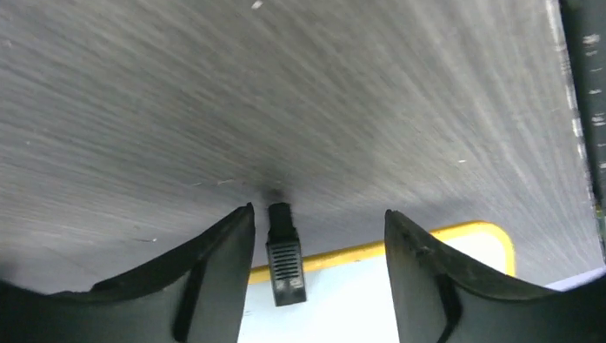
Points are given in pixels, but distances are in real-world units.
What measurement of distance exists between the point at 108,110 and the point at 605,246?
1.507 feet

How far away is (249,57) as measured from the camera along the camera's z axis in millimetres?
99

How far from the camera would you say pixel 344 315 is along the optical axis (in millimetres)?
169

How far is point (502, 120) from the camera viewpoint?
144 millimetres

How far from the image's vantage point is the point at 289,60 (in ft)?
0.335

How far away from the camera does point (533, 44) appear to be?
0.112 m

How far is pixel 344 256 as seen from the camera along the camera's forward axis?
0.552ft

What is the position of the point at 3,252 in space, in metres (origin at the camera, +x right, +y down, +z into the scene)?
(-0.122, 0.033, 0.160)

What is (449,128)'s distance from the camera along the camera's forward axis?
0.465ft

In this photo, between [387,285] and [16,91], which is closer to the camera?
[16,91]

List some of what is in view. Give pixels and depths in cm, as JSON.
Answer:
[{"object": "whiteboard", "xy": [338, 323], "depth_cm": 16.9}]

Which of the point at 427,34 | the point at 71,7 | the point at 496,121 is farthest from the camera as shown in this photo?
the point at 496,121

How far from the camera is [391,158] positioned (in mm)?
153

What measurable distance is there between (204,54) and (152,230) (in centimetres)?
9.8

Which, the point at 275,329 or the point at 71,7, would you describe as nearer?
the point at 71,7

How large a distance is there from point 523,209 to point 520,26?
0.162 metres

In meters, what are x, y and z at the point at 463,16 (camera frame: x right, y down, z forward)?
(0.044, -0.042, 0.099)
